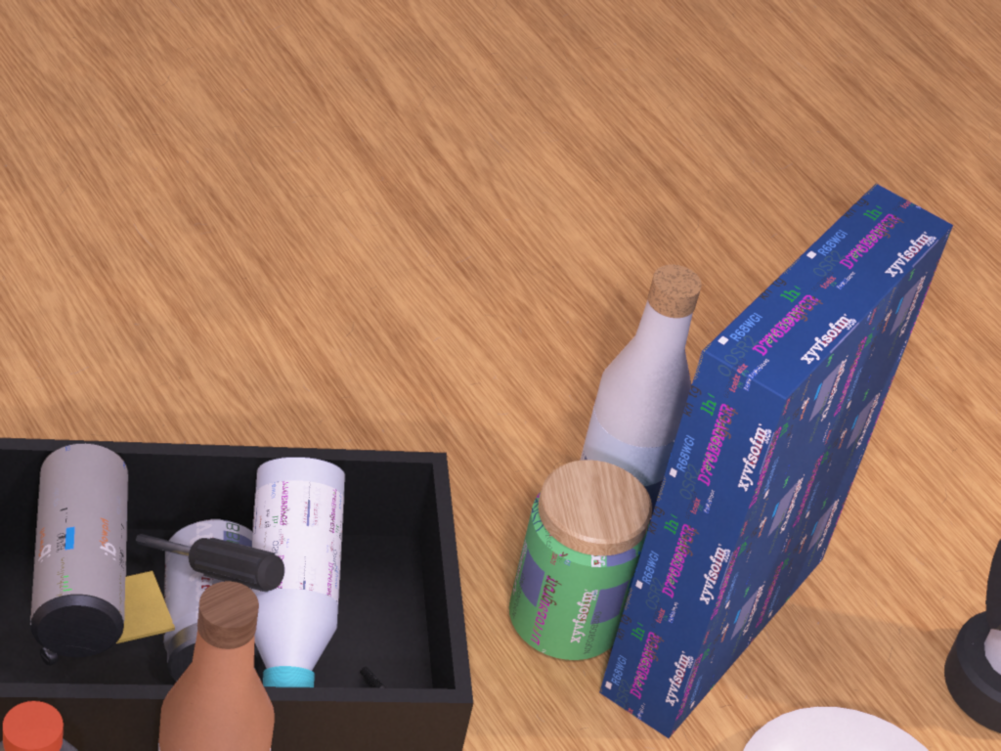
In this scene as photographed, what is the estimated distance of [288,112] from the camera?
5.737 ft

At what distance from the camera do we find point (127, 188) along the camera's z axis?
5.422 feet

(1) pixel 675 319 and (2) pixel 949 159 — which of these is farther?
(2) pixel 949 159

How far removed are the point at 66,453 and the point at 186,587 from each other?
0.11 metres

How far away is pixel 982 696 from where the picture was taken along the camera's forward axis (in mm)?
1385

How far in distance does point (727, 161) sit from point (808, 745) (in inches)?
23.45

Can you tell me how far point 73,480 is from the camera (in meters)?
1.30

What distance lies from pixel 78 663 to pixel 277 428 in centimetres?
24.4

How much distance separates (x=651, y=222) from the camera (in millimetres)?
1719

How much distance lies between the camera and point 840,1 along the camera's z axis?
6.527 ft

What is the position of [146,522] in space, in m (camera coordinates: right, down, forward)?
(-0.230, 0.096, 1.406)

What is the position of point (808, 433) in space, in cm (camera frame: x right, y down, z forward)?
(17.7, 3.3, 123.8)

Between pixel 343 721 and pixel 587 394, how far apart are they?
0.39 meters

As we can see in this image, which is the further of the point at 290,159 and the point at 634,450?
the point at 290,159

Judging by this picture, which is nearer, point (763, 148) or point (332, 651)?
point (332, 651)

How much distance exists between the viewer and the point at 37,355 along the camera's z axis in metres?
1.51

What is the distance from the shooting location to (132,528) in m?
1.41
